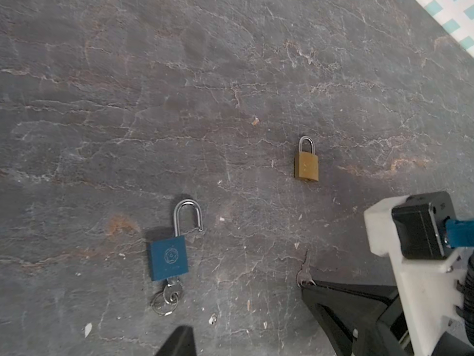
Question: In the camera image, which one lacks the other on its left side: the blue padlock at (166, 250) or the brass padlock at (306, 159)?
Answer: The blue padlock.

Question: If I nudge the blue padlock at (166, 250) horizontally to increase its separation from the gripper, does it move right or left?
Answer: Left.

